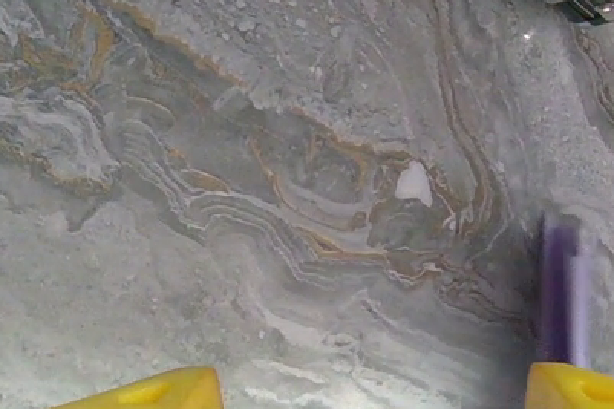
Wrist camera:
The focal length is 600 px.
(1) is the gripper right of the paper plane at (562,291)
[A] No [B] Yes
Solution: A
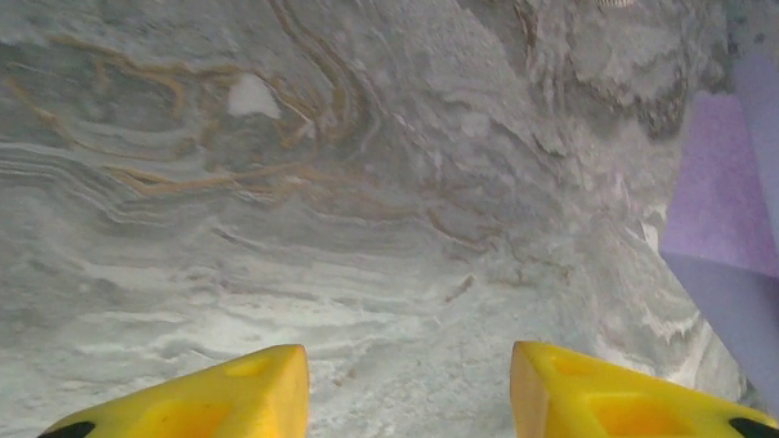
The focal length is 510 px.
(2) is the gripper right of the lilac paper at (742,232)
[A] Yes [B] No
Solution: B
